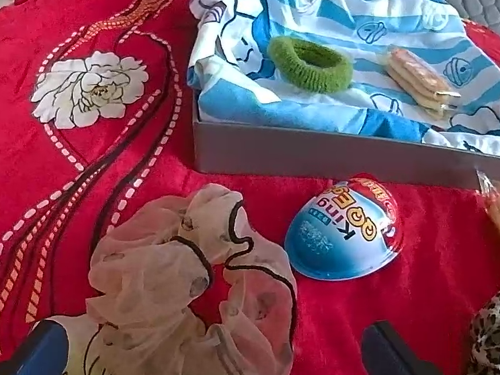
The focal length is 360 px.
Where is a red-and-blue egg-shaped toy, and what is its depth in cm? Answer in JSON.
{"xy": [344, 230], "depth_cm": 15.4}
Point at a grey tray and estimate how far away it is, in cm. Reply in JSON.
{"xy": [338, 164], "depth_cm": 20.5}
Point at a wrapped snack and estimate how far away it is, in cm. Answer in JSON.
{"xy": [421, 84], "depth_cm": 25.0}
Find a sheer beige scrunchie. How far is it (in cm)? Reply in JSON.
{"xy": [189, 287], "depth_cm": 12.4}
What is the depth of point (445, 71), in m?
0.300
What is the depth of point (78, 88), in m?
0.230
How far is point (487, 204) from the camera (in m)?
0.190
